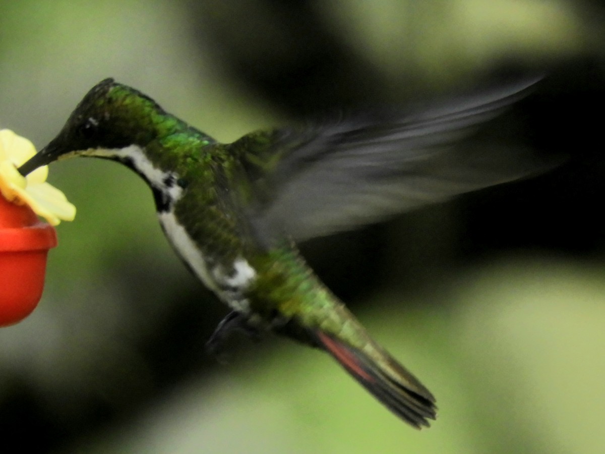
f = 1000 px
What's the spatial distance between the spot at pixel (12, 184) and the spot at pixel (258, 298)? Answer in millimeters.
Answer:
59 millimeters.
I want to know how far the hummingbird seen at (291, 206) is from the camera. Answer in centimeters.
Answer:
20.4 centimeters.
